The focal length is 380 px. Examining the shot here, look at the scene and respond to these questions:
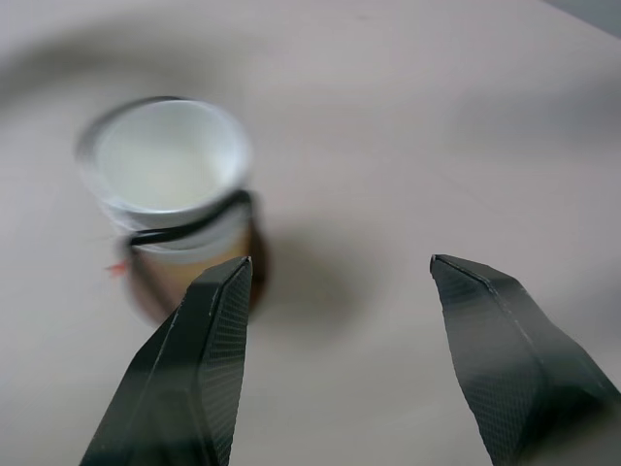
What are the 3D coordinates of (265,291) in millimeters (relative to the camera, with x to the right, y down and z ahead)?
(-27, 40, 257)

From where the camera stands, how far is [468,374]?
81mm

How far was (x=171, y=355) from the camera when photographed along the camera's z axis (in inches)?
2.48

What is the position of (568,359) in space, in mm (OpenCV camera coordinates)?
(42, 21, 61)

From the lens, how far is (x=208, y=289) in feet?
0.25

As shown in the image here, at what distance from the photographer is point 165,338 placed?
6.6 centimetres

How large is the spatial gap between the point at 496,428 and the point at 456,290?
0.097 ft

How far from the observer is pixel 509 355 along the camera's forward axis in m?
0.07

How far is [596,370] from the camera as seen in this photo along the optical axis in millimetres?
60

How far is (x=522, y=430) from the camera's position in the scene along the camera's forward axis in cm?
6.4

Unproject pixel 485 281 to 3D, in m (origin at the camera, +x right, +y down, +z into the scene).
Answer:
(0.037, 0.010, 0.078)

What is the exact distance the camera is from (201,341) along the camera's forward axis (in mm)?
65

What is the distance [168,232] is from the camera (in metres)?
0.17
